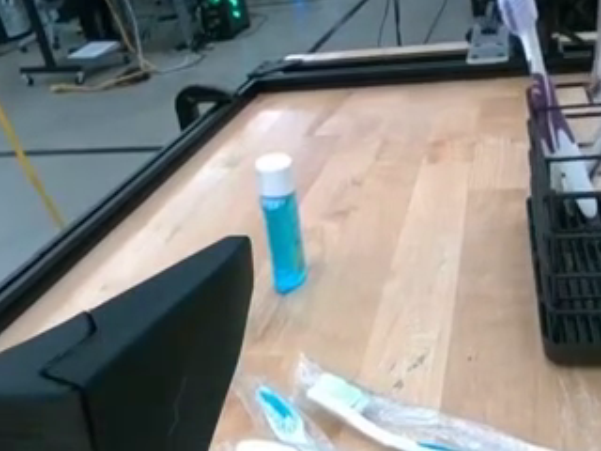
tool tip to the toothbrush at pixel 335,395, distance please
9.2 inches

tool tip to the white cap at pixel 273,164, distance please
11.5 inches

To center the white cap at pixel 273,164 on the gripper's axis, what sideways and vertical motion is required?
3.1 inches to the left and 3.4 inches down

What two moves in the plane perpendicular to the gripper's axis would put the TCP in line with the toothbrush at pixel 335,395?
1.3 inches to the left and 6.7 inches down

